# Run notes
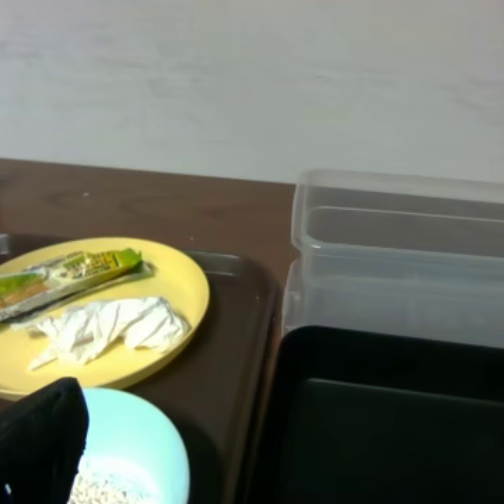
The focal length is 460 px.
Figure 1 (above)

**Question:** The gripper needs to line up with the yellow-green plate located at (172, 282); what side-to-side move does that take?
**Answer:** left 11.2 centimetres

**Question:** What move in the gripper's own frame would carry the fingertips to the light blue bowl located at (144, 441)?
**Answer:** left 8.0 centimetres; down 11.4 centimetres; forward 9.7 centimetres

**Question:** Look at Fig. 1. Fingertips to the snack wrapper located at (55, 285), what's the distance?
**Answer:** 33.7 centimetres

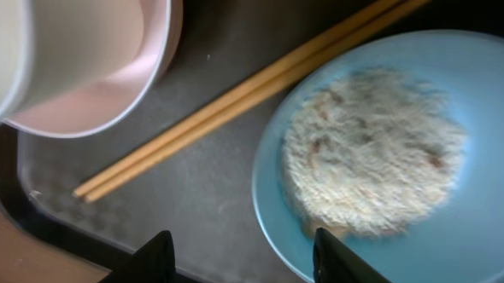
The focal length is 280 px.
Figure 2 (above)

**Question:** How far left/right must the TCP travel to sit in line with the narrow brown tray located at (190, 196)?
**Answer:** left 3.2 centimetres

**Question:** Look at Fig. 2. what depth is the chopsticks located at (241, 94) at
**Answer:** 15.6 centimetres

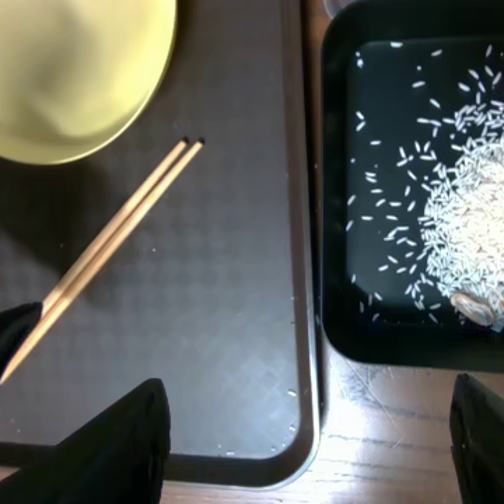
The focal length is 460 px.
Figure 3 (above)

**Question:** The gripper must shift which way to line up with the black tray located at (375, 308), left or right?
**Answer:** right

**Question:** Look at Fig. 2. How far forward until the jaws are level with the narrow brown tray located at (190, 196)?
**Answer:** 8.5 centimetres

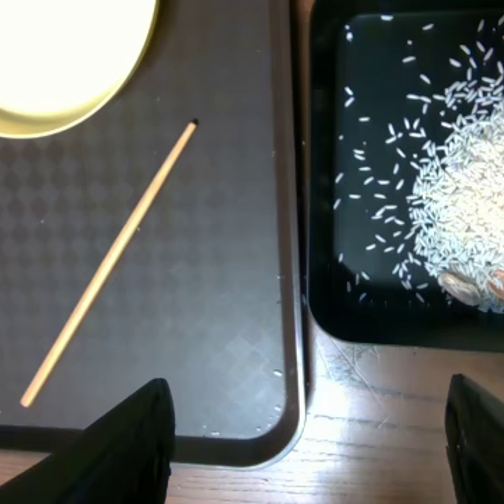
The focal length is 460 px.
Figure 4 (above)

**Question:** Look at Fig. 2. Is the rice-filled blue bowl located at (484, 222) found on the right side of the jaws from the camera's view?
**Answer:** yes

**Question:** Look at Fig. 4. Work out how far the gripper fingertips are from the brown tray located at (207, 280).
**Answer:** 20.7 centimetres

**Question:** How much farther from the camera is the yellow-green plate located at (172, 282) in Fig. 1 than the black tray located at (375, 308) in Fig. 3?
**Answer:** 11.0 centimetres

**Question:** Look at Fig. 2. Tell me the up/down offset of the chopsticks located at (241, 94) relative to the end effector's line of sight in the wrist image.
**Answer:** up 3.6 centimetres

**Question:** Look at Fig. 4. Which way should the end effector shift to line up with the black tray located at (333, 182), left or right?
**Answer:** right

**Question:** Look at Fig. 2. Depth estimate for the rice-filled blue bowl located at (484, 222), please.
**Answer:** 14.9 centimetres

